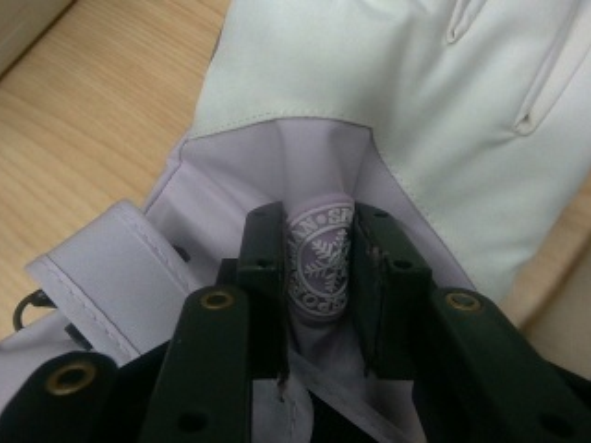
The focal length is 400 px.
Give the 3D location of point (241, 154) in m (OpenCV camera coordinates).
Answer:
(-0.015, -0.018, 0.106)

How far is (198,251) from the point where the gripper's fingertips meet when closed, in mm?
38

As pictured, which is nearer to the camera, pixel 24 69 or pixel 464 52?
pixel 464 52

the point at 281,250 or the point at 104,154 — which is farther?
the point at 104,154

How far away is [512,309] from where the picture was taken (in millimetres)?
138

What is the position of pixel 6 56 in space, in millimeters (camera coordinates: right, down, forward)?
(-144, -82, 191)

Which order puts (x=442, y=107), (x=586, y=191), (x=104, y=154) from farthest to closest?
(x=104, y=154)
(x=586, y=191)
(x=442, y=107)

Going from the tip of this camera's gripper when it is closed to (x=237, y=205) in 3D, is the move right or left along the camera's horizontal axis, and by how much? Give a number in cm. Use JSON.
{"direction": "left", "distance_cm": 2.1}

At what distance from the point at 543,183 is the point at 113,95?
180 millimetres

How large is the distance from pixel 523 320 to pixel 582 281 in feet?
0.083

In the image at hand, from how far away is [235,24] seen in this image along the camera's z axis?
10.3 cm

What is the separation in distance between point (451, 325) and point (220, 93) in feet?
0.262

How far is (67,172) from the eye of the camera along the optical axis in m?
0.175

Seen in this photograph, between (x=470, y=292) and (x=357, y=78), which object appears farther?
(x=357, y=78)

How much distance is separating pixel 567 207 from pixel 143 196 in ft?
0.542

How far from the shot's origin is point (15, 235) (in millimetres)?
166

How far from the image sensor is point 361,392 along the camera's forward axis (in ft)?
0.314

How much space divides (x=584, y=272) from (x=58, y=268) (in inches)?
6.41

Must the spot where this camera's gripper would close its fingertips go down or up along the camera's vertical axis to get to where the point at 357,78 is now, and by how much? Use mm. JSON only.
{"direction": "up", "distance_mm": 40}

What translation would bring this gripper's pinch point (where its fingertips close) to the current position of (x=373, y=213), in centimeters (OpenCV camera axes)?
(1.5, -0.8, -1.5)

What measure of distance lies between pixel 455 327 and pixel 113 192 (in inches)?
5.92

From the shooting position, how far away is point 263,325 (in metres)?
0.076

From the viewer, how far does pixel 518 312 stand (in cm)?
13.8

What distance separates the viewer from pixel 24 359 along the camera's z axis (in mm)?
102

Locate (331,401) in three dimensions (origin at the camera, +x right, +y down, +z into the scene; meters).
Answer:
(0.008, 0.042, 0.093)

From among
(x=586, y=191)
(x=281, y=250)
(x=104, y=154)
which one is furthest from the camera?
(x=104, y=154)

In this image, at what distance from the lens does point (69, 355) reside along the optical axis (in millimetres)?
58
